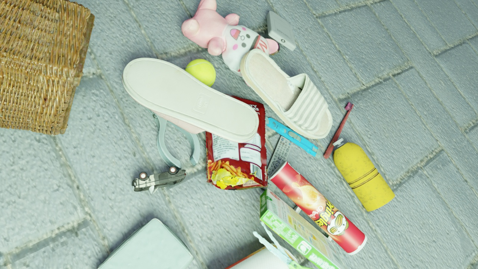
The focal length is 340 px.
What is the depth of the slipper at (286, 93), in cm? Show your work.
Opposite edges: (248, 51), (328, 133)
Actual size across the line of sight: about 25.1 cm
Apparent size = sqrt((328 - 248)^2 + (133 - 51)^2) = 115 px
Depth = focal length * actual size / apparent size = 340 * 25.1 / 115 = 74.2 cm
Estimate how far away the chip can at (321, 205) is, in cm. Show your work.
Opposite edges: (277, 170), (361, 249)
Actual size across the line of sight: about 22.6 cm
Apparent size = sqrt((361 - 277)^2 + (249 - 170)^2) = 115 px
Depth = focal length * actual size / apparent size = 340 * 22.6 / 115 = 66.8 cm
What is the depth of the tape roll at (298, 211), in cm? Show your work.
Opposite edges: (295, 207), (330, 241)
Actual size across the line of sight: about 10.0 cm
Apparent size = sqrt((330 - 295)^2 + (241 - 207)^2) = 49 px
Depth = focal length * actual size / apparent size = 340 * 10.0 / 49 = 69.4 cm
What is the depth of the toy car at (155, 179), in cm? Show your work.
Opposite edges: (132, 185), (186, 174)
Actual size across the line of sight: about 9.7 cm
Apparent size = sqrt((186 - 132)^2 + (185 - 174)^2) = 55 px
Depth = focal length * actual size / apparent size = 340 * 9.7 / 55 = 60.0 cm
